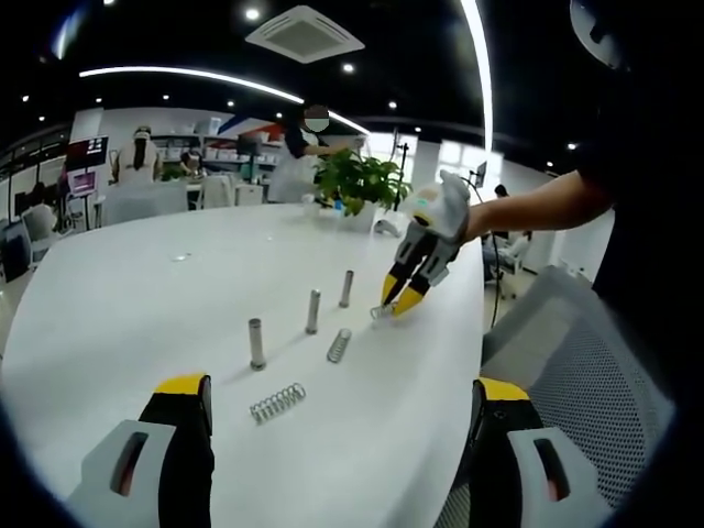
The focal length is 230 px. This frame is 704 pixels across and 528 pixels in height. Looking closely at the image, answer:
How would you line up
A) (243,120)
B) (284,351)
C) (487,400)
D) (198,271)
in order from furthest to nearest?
(243,120)
(198,271)
(284,351)
(487,400)

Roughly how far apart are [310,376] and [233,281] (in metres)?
0.243

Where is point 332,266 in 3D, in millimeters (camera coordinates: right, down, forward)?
(-34, -15, 512)

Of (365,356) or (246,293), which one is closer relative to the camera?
(365,356)

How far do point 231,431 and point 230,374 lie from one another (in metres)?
0.067

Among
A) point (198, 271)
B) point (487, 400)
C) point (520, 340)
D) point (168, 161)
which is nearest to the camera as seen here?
point (487, 400)

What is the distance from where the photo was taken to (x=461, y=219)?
10.30 inches

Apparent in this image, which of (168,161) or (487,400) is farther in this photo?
(168,161)

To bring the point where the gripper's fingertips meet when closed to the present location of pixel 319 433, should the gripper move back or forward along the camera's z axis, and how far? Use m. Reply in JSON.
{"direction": "forward", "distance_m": 0.043}

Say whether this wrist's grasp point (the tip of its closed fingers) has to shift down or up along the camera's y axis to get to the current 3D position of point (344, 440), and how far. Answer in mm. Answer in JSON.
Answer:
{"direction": "down", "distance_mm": 79}

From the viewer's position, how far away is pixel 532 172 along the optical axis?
131.65 inches

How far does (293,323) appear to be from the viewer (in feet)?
0.979

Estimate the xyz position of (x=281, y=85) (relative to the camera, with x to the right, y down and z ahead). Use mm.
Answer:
(-1327, -3717, 3337)

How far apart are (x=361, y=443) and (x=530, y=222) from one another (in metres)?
0.359

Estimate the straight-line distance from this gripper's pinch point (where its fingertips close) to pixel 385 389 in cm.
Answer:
12.3

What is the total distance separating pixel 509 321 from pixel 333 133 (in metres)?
5.992

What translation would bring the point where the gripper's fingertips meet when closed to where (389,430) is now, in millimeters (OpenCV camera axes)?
(33, 81, 54)

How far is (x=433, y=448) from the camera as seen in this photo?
151 mm

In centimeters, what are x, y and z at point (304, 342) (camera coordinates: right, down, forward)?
(-5.3, 8.3, 26.8)

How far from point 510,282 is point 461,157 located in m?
2.799

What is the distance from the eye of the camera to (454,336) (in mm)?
325

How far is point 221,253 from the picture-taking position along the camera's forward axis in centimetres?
48.0

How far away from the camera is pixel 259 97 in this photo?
379.8 cm

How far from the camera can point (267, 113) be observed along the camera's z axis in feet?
13.800

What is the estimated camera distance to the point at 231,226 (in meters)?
0.723

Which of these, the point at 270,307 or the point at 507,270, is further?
the point at 507,270

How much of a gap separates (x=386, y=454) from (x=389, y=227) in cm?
89.9
